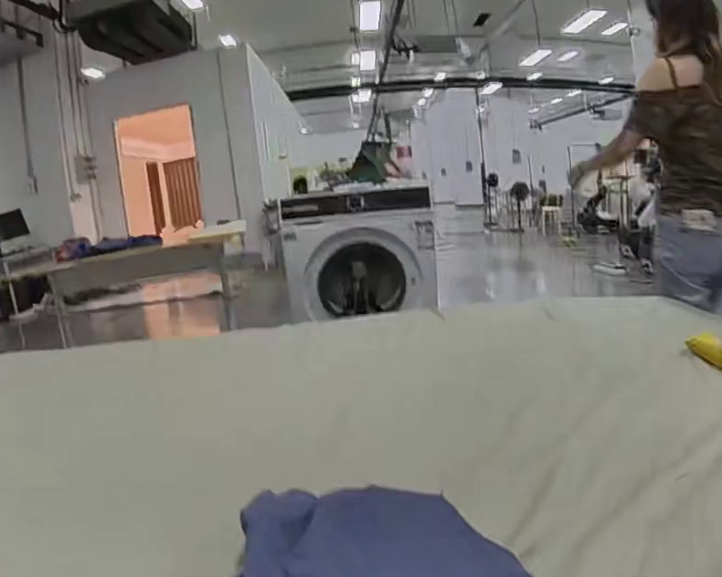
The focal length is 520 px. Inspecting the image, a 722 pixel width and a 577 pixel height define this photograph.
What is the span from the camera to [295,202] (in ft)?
6.469

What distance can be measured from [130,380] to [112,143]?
670.3 centimetres

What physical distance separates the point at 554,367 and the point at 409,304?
53.83 inches

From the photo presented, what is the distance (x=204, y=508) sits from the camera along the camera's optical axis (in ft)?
1.367

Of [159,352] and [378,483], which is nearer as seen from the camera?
[378,483]

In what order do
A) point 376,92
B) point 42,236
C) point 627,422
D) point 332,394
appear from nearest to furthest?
point 627,422 → point 332,394 → point 42,236 → point 376,92

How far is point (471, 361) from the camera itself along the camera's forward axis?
745 millimetres

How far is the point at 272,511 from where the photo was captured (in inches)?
14.90

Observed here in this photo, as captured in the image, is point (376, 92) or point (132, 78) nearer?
point (132, 78)

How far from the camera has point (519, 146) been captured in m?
7.894

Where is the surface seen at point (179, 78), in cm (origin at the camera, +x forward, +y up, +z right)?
(634.9, 286.1, -231.0)

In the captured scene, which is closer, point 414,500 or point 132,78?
point 414,500

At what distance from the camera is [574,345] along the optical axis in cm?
77.9

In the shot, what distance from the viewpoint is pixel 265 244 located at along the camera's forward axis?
672.9cm

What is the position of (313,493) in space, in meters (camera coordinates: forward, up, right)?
(0.434, -0.181, -0.040)

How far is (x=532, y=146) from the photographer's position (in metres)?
7.900

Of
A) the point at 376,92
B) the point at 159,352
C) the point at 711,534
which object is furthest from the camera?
the point at 376,92

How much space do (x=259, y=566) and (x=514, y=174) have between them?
324.58 inches

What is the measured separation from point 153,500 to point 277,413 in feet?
0.691

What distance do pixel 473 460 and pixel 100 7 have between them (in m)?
6.153

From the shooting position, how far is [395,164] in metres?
2.314

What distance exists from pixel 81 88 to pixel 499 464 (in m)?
7.466

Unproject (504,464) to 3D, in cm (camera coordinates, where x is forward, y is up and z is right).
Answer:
(46.0, -16.1, 13.8)
